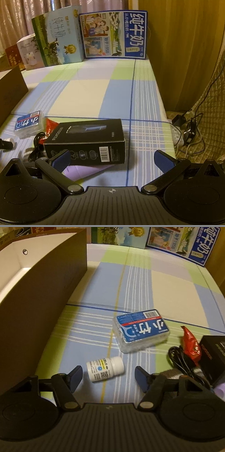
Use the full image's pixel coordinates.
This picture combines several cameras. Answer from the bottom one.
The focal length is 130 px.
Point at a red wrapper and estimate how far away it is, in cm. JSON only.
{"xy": [191, 345], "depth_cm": 17.6}
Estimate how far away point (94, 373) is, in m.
0.15
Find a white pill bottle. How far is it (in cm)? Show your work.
Pixel: (105, 368)
Edge pixels: (87, 372), (123, 364)
Span in the image = sqrt((123 - 87)^2 + (372 - 364)^2) = 37 px
Real span: about 4.7 cm
Distance from the camera = focal length * real span / span in the image = 130 * 4.7 / 37 = 16.5 cm
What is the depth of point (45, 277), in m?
0.14
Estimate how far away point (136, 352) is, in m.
0.20
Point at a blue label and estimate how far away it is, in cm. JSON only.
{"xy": [140, 330], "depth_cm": 18.5}
